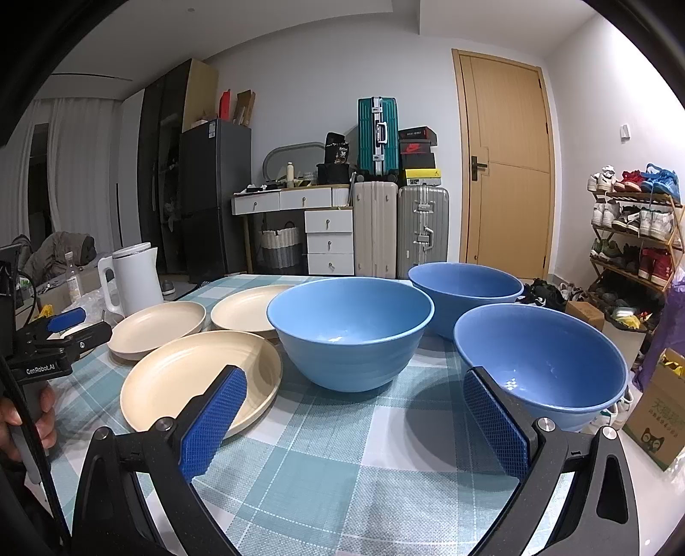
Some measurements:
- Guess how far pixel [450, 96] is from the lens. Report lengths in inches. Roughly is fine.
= 78
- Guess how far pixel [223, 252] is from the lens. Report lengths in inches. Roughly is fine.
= 89
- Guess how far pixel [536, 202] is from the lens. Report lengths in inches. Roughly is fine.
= 87
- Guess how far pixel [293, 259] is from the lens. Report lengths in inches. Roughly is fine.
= 90
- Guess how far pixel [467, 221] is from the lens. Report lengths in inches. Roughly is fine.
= 96
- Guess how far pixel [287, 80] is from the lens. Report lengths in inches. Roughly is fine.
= 83
